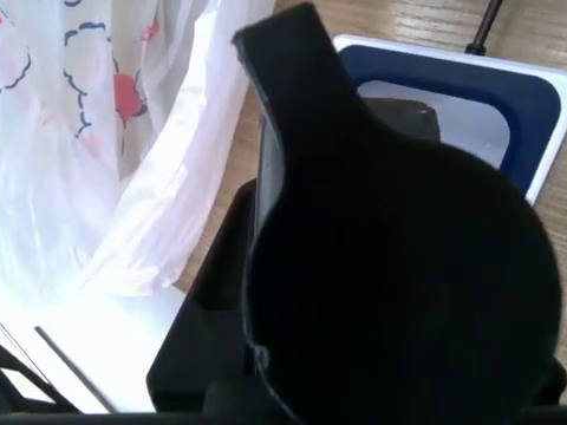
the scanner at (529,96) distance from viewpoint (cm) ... 12
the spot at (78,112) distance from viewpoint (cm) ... 29
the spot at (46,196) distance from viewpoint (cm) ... 28
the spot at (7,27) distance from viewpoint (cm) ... 24
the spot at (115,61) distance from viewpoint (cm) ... 30
